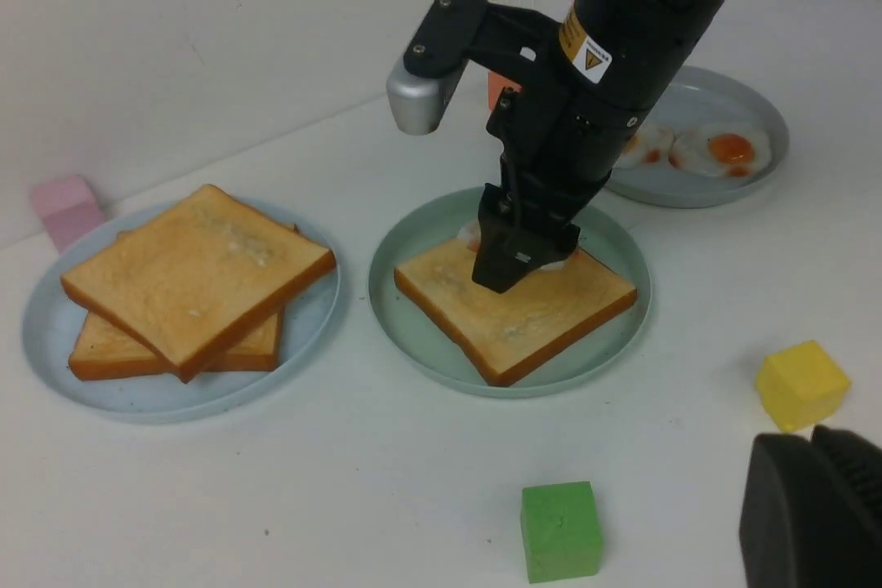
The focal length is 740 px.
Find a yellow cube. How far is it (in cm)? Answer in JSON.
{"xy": [800, 382], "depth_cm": 41.1}
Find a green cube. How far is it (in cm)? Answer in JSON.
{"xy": [558, 515], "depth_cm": 34.7}
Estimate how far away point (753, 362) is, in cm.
46.2
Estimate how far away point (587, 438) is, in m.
0.417
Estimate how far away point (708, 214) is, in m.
0.561
